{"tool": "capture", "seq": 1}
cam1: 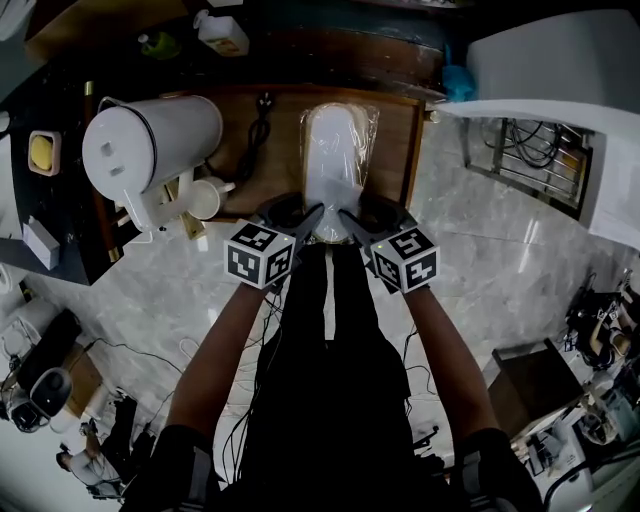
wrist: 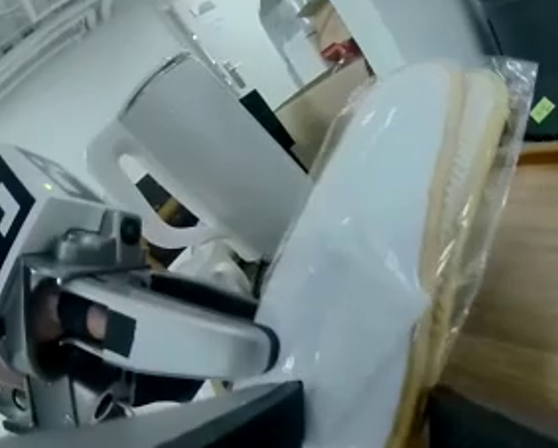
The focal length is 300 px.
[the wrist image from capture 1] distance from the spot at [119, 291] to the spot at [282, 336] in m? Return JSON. {"estimate_m": 0.080}
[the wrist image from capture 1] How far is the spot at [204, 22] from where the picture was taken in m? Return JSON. {"estimate_m": 2.997}
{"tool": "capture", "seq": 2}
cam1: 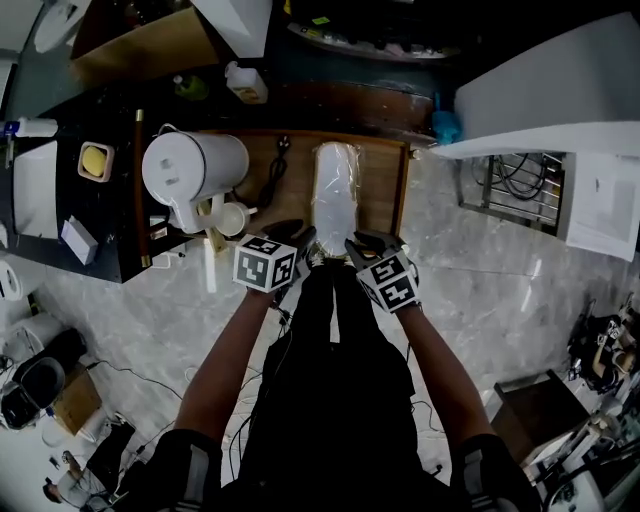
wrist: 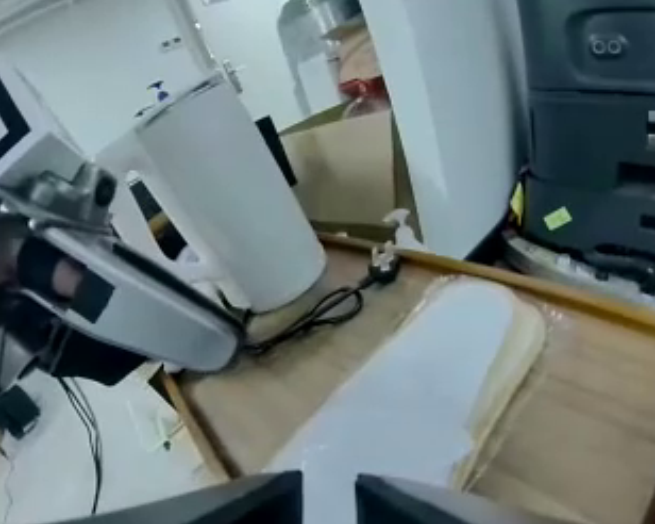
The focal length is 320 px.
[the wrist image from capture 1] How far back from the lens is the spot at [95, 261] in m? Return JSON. {"estimate_m": 0.170}
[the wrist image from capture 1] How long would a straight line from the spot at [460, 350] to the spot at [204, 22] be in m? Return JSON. {"estimate_m": 3.741}
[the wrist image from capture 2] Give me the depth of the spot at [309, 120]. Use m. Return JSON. {"estimate_m": 1.176}
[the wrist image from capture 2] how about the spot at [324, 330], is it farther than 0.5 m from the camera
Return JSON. {"estimate": false}
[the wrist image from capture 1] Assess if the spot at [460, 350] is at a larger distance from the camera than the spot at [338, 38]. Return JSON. {"estimate": false}
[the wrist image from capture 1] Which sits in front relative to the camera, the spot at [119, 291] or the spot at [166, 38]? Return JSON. {"estimate": "spot at [119, 291]"}
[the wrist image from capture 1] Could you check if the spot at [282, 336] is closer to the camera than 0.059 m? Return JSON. {"estimate": false}
